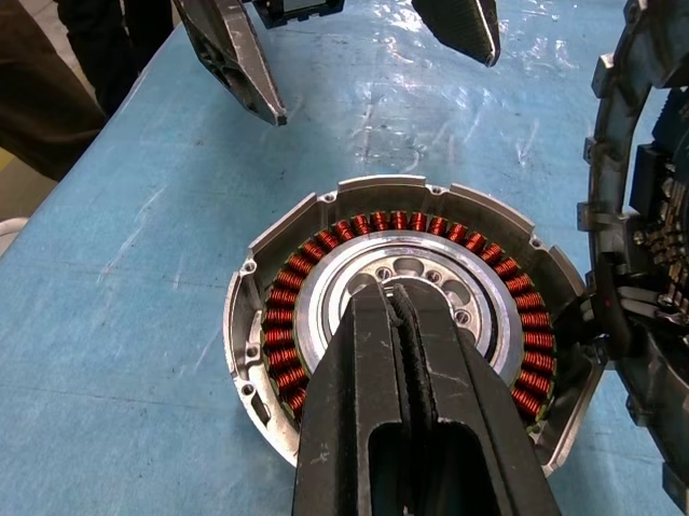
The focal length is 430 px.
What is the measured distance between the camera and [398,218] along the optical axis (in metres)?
0.14

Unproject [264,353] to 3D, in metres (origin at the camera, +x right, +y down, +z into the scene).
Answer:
(-0.021, 0.026, 0.113)

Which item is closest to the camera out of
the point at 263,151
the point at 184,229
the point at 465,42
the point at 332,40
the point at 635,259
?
the point at 635,259

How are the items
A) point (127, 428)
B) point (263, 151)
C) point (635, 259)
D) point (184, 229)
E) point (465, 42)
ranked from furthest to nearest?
1. point (263, 151)
2. point (184, 229)
3. point (465, 42)
4. point (127, 428)
5. point (635, 259)

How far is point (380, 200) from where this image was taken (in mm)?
139

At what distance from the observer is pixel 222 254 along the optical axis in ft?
0.55

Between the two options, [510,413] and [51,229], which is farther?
[51,229]

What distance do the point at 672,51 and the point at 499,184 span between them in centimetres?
12.0

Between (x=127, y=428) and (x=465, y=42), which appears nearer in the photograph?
(x=127, y=428)

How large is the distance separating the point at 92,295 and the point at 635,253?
0.17 meters

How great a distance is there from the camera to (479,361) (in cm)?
6.9

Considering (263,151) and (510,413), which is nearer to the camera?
(510,413)

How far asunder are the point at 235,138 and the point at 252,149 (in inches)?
0.50

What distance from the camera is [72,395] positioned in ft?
0.43

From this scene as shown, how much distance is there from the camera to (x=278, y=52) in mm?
265

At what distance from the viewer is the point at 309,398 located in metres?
0.06

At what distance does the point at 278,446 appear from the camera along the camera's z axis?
0.320 feet

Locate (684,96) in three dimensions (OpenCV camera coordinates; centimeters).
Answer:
(6.4, -3.1, 8.0)

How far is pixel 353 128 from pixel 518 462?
18.9 centimetres

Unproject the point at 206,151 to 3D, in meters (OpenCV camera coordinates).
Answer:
(-0.067, -0.052, 0.205)

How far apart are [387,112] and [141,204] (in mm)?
131

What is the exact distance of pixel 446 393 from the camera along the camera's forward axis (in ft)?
0.20

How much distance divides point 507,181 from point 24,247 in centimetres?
20.8
